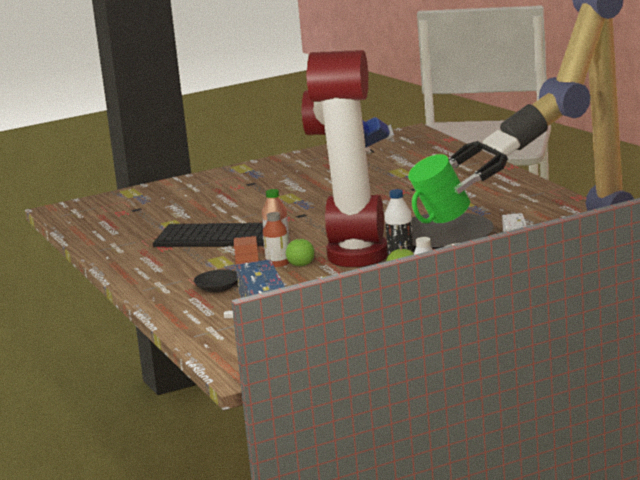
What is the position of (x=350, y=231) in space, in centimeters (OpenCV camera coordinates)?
(6.8, -1.9, 377.4)

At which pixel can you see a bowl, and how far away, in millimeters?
(216, 280), 3766 millimeters

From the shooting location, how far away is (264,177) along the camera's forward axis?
447.1 cm

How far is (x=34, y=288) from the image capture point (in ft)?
19.446

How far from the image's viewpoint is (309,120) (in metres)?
3.979

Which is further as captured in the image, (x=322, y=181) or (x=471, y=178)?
(x=322, y=181)

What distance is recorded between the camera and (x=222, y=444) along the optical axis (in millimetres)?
4654

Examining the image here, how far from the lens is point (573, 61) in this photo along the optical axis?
3465 millimetres

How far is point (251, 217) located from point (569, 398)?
3.663 feet

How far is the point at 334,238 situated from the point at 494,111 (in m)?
3.839

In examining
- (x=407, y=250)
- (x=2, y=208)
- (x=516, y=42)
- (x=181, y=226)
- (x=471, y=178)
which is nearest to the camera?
(x=471, y=178)

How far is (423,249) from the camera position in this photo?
141.36 inches

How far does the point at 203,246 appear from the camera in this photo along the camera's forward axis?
4000mm

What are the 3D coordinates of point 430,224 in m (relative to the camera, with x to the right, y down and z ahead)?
(0.260, -0.037, 3.989)

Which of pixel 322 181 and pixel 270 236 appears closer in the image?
pixel 270 236

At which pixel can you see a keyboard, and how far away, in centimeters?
(208,234), 403.1 centimeters

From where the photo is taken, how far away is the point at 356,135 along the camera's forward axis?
12.078ft

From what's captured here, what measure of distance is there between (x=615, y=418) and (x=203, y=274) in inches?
37.98

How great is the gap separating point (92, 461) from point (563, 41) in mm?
3293
